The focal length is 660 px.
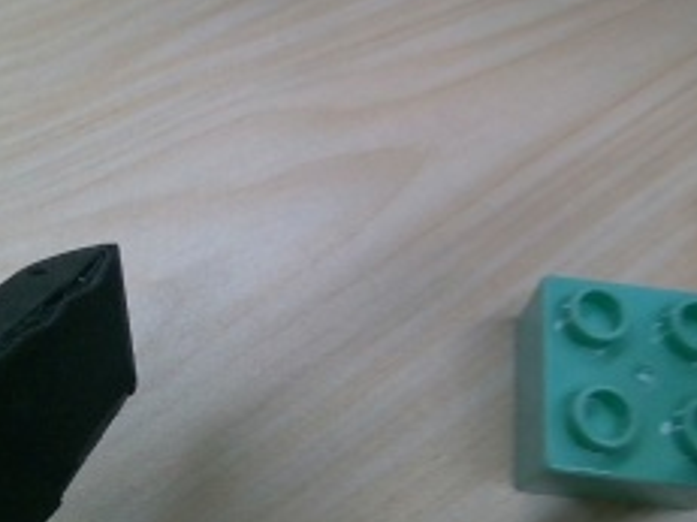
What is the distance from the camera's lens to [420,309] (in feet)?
0.41

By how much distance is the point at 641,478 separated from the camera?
9.4 centimetres

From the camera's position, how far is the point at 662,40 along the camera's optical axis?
6.33 inches

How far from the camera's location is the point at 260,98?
0.15 meters

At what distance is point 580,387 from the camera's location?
0.10m

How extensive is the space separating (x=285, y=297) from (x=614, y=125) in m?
0.09

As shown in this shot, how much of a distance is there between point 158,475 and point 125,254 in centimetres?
4.3

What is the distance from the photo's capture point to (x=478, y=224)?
5.29 inches

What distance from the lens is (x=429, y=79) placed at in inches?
6.00

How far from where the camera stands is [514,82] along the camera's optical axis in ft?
0.50

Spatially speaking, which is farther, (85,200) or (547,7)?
(547,7)

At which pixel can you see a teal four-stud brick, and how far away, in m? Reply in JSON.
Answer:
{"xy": [629, 396], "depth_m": 0.096}

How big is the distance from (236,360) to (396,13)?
0.315 feet

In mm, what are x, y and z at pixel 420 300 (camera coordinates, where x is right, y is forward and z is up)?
(14, 127, -8)

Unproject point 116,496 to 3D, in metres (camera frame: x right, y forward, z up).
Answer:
(-0.038, 0.110, -0.038)

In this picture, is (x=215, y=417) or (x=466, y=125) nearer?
(x=215, y=417)

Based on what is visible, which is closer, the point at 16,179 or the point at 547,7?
the point at 16,179

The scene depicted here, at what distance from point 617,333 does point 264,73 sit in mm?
97
